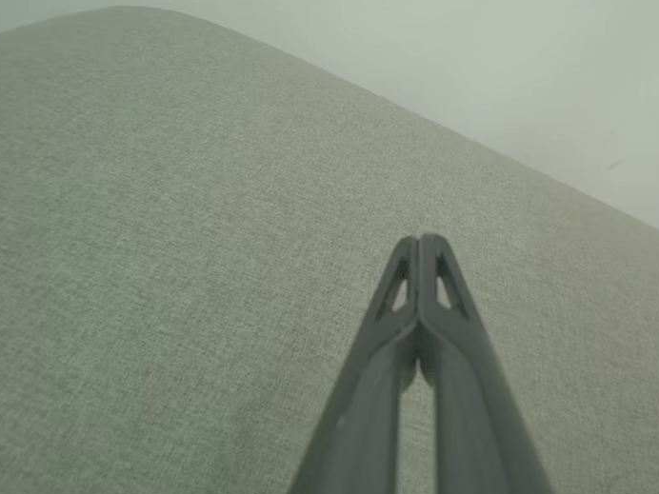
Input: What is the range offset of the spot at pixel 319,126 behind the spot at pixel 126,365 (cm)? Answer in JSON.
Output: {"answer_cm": 16.7}
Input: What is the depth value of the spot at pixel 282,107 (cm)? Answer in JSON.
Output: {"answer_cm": 36.5}
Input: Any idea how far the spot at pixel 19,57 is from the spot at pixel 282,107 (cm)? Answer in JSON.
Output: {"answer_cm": 16.9}
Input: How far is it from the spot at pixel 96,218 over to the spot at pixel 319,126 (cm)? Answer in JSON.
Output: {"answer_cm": 17.6}
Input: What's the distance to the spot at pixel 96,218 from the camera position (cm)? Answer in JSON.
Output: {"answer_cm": 23.5}
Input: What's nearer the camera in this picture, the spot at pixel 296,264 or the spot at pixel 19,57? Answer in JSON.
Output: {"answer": "spot at pixel 296,264"}
